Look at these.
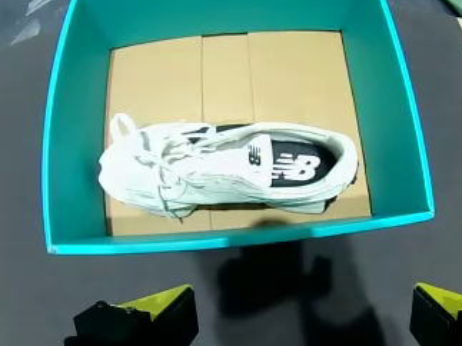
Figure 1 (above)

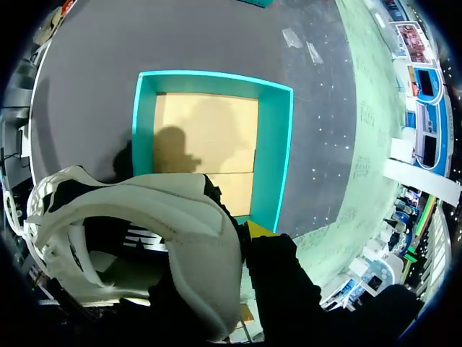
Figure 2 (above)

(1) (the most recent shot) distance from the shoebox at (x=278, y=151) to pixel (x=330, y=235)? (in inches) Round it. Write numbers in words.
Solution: One hundred three inches
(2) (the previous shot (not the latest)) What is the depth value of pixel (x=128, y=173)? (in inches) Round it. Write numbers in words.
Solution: Thirteen inches
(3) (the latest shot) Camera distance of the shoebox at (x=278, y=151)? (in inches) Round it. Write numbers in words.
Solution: Thirteen inches
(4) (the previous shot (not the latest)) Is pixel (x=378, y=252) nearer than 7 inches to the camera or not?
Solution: No
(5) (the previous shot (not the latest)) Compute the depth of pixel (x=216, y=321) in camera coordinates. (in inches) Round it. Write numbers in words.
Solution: Fourteen inches
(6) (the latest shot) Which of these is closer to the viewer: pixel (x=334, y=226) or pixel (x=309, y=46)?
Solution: Pixel (x=309, y=46)
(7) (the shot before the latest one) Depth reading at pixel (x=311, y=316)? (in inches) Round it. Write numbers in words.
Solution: Fourteen inches
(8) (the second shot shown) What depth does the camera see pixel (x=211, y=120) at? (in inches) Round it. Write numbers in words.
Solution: Fifteen inches
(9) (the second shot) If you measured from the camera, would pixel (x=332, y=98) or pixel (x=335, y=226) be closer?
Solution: Pixel (x=332, y=98)
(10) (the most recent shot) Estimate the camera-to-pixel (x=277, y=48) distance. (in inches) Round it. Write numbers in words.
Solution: Fifteen inches
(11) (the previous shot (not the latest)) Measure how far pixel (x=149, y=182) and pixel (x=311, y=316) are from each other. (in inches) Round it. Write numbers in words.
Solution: Ten inches
